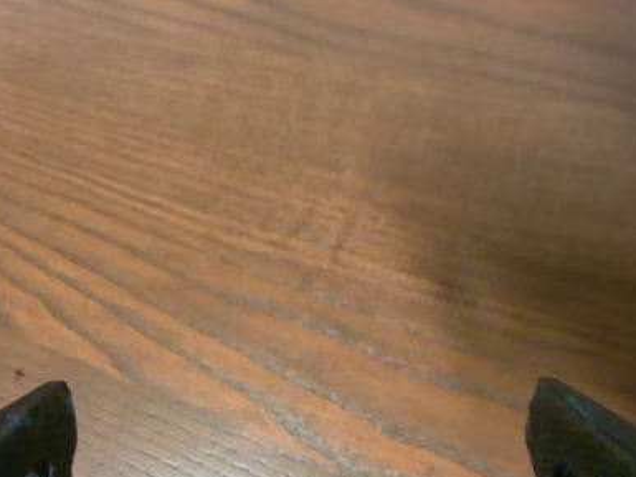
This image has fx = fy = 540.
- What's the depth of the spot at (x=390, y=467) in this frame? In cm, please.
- 22.1 centimetres.
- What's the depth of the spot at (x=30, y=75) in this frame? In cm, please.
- 32.9 centimetres.
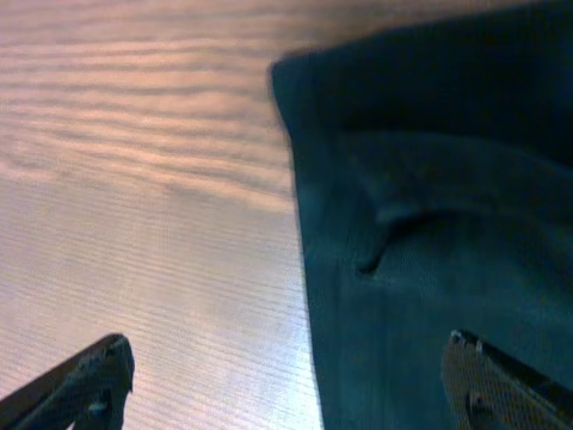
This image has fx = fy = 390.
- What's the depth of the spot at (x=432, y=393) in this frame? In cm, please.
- 17.4 centimetres.
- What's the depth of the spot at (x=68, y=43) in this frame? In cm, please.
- 22.4 centimetres.
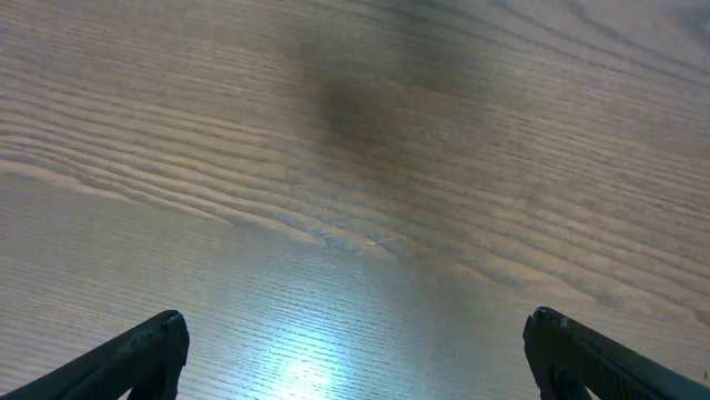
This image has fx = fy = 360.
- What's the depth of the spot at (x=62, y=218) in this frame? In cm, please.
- 28.5 centimetres.
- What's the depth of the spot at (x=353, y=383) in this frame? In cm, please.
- 27.8 centimetres.
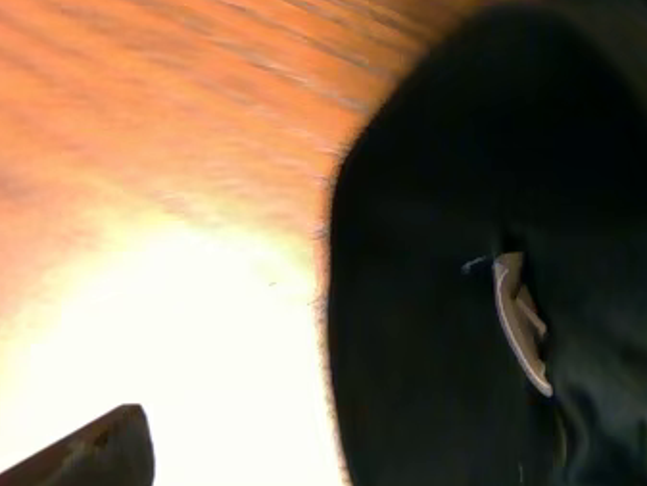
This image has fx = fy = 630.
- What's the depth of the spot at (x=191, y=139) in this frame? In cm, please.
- 19.7 centimetres.
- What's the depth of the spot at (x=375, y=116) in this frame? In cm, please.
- 18.8 centimetres.
